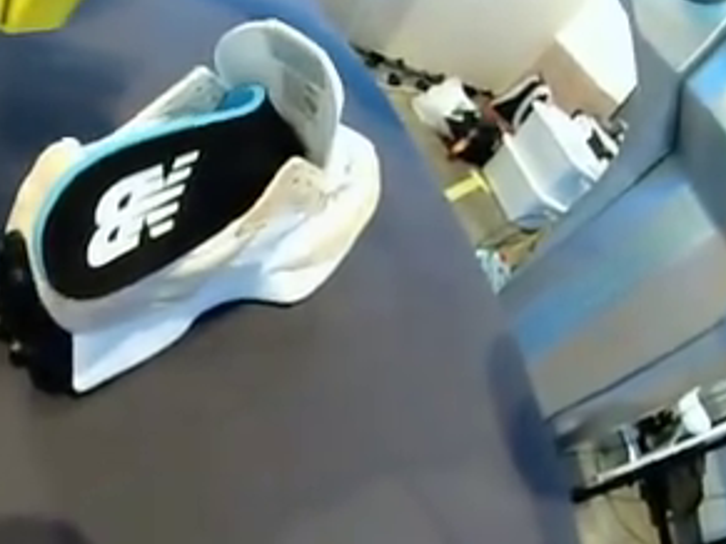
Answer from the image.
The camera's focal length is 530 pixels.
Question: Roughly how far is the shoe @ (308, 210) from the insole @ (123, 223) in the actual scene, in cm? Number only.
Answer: 12.2

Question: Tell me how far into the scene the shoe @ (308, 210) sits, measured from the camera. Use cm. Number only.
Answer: 28.2

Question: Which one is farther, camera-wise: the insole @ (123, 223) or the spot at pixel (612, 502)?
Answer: spot at pixel (612, 502)

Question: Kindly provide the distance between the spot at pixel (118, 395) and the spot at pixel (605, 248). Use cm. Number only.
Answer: 68.3

